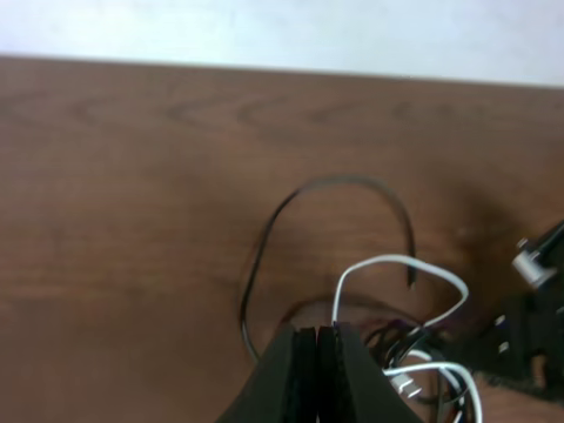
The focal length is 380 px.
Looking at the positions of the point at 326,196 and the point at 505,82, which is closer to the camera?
the point at 326,196

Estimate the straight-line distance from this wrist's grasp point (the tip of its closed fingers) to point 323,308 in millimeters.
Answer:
306

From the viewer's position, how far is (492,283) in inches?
17.08

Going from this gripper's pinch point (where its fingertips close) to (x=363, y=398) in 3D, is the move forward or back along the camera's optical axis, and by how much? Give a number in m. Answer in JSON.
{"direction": "back", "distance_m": 0.038}

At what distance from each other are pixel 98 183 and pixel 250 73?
275 millimetres

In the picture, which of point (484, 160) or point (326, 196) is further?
point (484, 160)

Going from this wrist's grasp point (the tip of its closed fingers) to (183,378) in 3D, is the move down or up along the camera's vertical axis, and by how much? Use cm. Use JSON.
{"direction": "down", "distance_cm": 11.2}

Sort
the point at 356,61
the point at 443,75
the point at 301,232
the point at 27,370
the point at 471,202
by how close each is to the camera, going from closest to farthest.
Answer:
the point at 27,370
the point at 301,232
the point at 471,202
the point at 356,61
the point at 443,75

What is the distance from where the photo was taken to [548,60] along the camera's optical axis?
25.38 inches

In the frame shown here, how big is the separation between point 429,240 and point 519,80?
0.445 m

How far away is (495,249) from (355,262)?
192 mm

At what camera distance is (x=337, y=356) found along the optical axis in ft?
0.240

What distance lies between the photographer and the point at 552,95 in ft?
2.258

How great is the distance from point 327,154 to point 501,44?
37.9 centimetres

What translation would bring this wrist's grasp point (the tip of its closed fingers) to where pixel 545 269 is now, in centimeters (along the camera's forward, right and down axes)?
(20.2, 21.1, 1.5)

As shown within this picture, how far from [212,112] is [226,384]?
342 millimetres

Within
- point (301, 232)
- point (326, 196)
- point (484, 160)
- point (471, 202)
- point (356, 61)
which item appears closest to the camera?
point (301, 232)

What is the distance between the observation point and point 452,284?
42.7 cm

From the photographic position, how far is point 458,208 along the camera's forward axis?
493mm

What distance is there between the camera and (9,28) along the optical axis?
0.498 metres

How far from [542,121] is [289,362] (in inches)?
29.62

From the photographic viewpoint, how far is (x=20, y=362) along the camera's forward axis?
332mm

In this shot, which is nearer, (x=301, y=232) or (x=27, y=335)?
(x=27, y=335)

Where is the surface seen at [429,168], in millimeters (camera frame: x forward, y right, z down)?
(525, 210, -61)

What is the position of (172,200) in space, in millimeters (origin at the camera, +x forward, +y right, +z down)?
(438, -121, -12)

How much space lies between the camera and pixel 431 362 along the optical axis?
337 millimetres

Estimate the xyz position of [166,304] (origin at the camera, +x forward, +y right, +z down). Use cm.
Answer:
(37.3, -10.9, 8.9)
